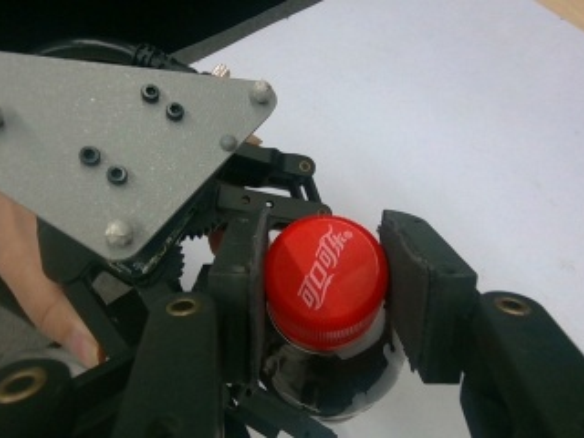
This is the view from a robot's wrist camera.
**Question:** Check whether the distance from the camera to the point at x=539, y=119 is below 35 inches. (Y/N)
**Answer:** Y

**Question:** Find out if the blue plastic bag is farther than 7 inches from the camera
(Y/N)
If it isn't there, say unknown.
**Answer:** unknown

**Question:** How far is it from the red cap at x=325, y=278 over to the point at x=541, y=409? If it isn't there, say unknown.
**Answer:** 1.8 inches

